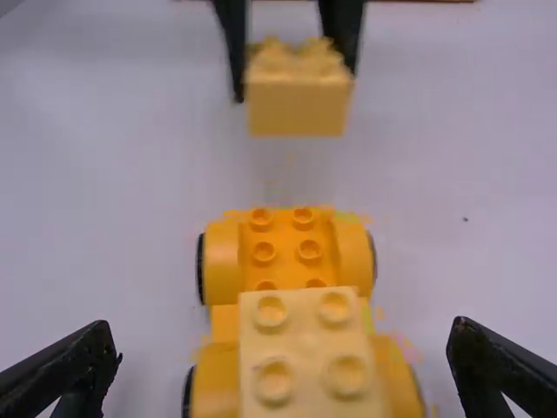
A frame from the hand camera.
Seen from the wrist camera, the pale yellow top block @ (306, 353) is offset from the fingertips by 0.2 inches to the right.
